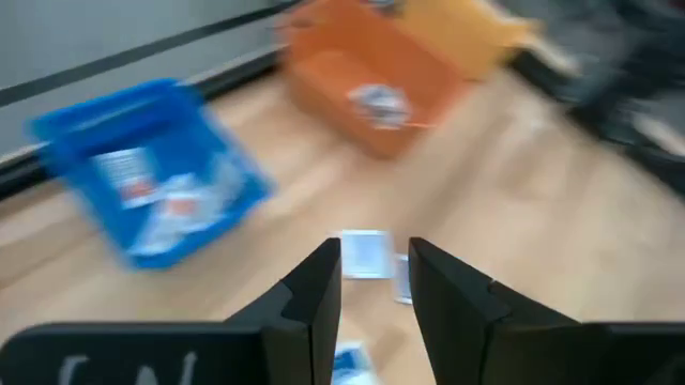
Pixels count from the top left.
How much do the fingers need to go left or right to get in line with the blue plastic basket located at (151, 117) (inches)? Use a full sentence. To line the gripper up with the blue plastic basket located at (151, 117), it needs to move 7.6 inches to the left.
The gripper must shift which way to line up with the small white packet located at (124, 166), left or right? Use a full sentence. To reach the small white packet located at (124, 166), the hand has to go left.
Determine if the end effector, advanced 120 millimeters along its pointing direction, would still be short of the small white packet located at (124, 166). Yes.
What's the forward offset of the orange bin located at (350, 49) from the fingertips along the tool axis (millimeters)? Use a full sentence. Moving straight along its axis, the tool tip reaches the level of the orange bin located at (350, 49) after 422 millimeters.
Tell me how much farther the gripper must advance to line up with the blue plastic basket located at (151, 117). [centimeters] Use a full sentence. Projected onto the approach axis, the distance from the fingertips to the blue plastic basket located at (151, 117) comes to 23.2 centimeters.
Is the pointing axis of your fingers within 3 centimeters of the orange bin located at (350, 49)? No.
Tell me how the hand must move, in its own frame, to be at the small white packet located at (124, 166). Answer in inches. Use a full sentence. It's 8.3 inches to the left, 1.0 inches down and 8.1 inches forward.
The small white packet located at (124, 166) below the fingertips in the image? No.
